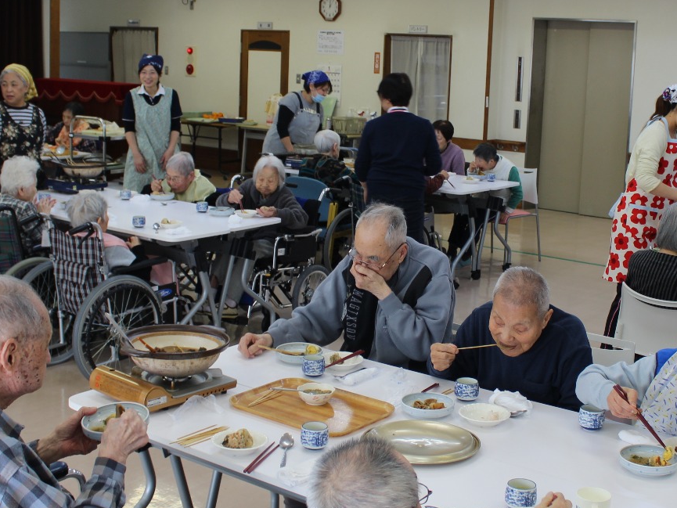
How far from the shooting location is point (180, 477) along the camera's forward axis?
9.67 ft

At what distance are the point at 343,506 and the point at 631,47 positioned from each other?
369 inches

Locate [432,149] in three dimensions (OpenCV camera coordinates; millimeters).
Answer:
(599, -664, 5945)

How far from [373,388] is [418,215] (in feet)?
10.5

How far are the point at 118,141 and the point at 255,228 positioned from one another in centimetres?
702

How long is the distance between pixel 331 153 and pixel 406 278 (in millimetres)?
4332

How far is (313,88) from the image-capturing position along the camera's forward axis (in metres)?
7.55

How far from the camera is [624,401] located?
2590 mm

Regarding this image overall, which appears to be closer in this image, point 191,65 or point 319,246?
point 319,246

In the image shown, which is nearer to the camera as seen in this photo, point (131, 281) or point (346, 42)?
point (131, 281)

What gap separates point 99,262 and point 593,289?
401cm

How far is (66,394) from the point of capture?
4.86m

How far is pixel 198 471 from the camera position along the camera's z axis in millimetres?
3959

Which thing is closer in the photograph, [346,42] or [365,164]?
[365,164]

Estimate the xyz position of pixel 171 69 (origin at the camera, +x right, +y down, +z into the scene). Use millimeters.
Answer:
(-2496, -2763, 14104)

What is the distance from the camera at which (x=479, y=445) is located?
2478 millimetres

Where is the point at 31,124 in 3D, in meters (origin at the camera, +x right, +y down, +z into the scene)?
(-2.14, -0.91, 6.67)

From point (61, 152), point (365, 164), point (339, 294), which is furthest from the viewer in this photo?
point (61, 152)

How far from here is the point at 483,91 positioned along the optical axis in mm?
10913

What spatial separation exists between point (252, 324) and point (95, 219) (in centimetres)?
133

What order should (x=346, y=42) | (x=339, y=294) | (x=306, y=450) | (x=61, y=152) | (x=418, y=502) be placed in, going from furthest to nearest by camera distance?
(x=346, y=42) > (x=61, y=152) > (x=339, y=294) > (x=306, y=450) > (x=418, y=502)

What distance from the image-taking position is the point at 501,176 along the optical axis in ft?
25.8

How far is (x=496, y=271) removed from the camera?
7.87 m
